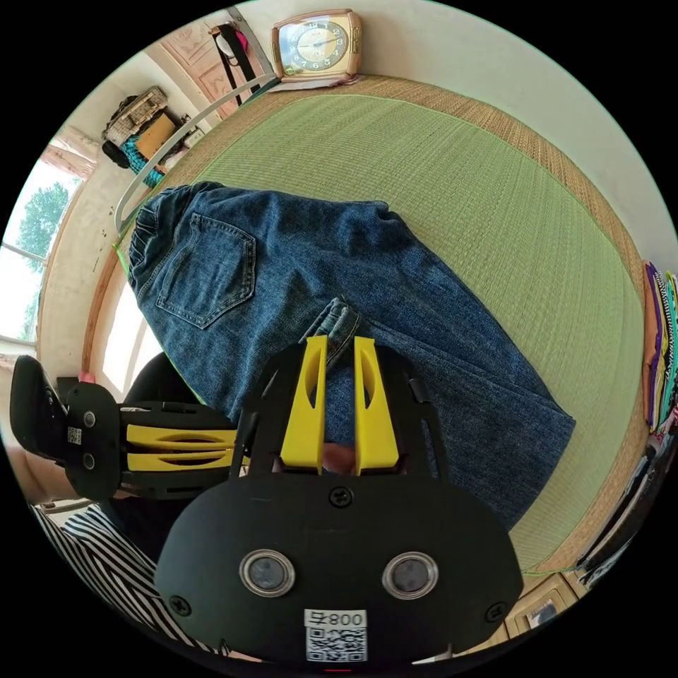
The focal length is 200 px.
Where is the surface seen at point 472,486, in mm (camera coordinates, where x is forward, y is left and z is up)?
(157, -145, -156)

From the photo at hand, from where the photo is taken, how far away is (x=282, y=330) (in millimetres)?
209

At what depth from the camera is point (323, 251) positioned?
0.202 metres

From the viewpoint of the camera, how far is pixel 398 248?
0.213 m

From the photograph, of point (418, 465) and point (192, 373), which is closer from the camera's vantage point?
point (418, 465)

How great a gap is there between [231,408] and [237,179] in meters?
0.436

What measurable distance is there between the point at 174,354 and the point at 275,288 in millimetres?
188

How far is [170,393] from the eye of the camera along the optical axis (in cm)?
23.8

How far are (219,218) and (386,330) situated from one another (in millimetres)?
287

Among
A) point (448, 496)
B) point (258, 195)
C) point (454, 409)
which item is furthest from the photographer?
point (258, 195)

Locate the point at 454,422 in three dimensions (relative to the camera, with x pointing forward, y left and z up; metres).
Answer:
(0.171, -0.113, -0.078)

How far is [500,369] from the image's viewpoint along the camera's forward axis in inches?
6.77

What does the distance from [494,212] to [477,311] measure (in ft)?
0.591

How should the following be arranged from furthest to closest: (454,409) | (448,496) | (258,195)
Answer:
(258,195), (454,409), (448,496)

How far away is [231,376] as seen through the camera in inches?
8.55

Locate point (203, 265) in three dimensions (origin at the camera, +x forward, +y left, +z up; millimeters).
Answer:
(239, 205, 118)

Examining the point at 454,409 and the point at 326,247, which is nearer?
the point at 454,409

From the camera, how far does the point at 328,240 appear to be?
21.6 cm

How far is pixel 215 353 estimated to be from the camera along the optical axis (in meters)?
0.226

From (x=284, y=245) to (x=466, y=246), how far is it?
0.757 ft

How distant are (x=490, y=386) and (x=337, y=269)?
201 mm

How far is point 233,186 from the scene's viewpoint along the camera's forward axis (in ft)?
0.946
